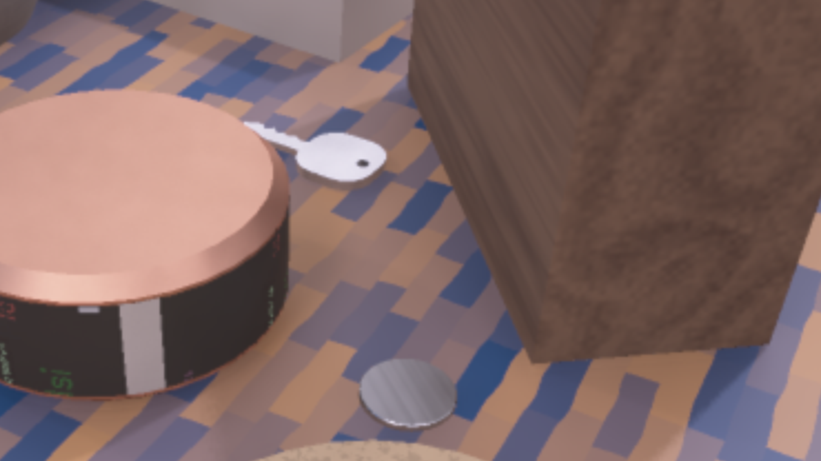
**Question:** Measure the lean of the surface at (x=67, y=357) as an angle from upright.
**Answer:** Approx. 0°

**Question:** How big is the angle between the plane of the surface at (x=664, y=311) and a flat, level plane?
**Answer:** Approx. 90°

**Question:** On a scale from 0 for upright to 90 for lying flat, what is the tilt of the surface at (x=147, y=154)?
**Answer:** Approx. 90°

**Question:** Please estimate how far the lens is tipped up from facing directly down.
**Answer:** Approx. 55°

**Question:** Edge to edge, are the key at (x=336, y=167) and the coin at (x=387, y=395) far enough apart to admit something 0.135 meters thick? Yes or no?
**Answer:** No

